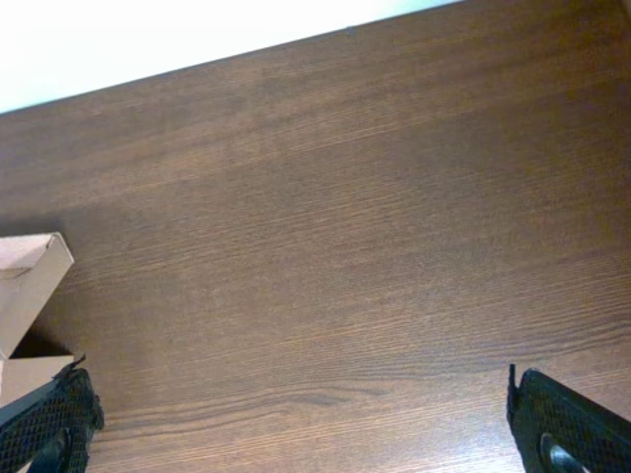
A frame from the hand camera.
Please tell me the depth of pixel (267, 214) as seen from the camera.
The distance between the lens and pixel (267, 214) is 47.9 centimetres.
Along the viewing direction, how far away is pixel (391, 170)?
Pixel (391, 170) sits 48.1 centimetres from the camera.
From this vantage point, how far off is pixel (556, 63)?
The image puts pixel (556, 63) at a depth of 49.8 centimetres.
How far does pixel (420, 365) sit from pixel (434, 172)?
The Euclidean distance from pixel (434, 172) to pixel (420, 365) measures 20.8 centimetres.
